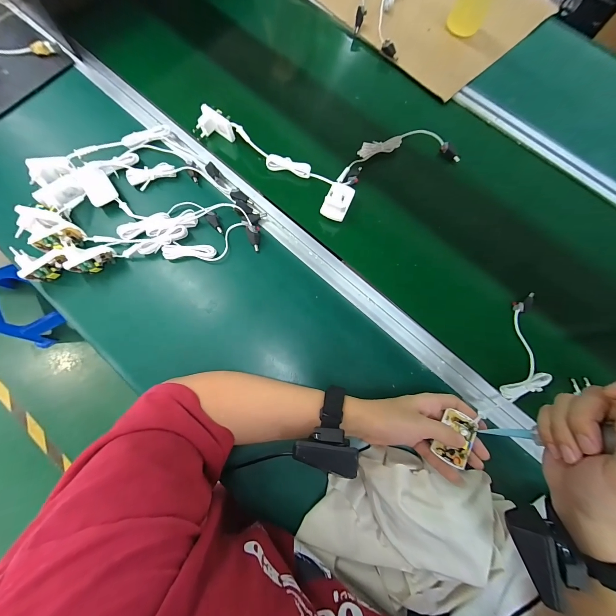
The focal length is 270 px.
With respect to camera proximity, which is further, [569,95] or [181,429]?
[569,95]

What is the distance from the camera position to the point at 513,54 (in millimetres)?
846

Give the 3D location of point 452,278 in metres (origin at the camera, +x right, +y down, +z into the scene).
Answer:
(0.302, -0.062, 0.569)

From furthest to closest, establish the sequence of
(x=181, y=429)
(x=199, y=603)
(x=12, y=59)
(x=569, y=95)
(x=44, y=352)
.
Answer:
(x=44, y=352) > (x=569, y=95) > (x=12, y=59) > (x=181, y=429) > (x=199, y=603)

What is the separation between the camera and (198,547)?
0.649ft

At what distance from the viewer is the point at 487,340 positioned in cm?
46.5

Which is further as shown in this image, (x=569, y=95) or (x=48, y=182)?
(x=569, y=95)

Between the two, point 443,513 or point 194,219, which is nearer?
point 443,513

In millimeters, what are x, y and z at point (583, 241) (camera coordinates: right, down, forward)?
(752, -182, 740)

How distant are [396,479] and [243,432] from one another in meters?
0.18

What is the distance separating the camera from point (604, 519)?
0.653ft

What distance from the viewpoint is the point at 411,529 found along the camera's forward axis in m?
0.29

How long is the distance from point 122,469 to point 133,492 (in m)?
0.02

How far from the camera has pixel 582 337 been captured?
659mm

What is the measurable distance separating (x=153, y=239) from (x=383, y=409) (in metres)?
0.40

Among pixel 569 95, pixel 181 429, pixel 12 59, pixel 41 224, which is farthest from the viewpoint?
pixel 569 95

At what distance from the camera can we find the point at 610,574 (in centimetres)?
21.1

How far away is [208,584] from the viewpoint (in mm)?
177

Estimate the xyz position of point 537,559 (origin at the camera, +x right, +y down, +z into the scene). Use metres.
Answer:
(0.192, 0.211, 0.227)

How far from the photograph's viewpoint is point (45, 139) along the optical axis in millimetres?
480

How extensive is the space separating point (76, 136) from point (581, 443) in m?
0.79

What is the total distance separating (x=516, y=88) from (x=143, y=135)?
1.10 meters

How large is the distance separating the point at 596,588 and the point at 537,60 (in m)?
1.20
